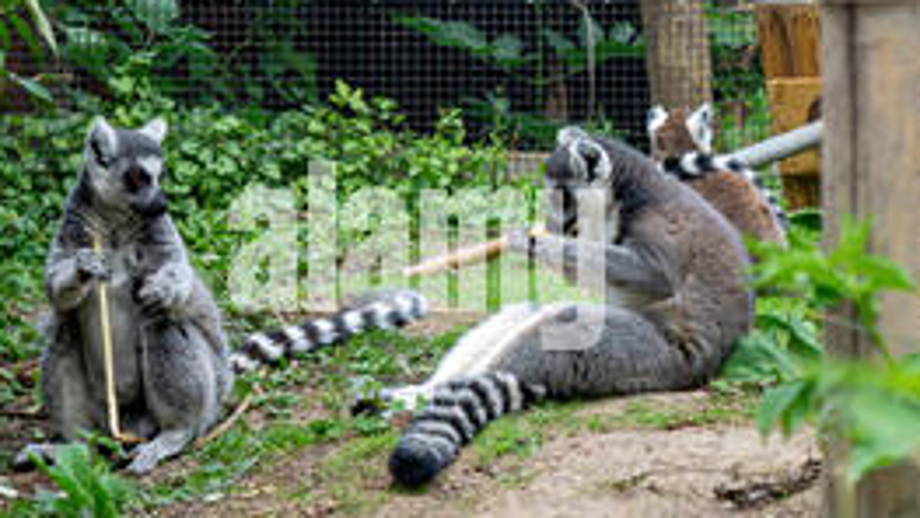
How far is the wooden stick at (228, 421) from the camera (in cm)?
603.5
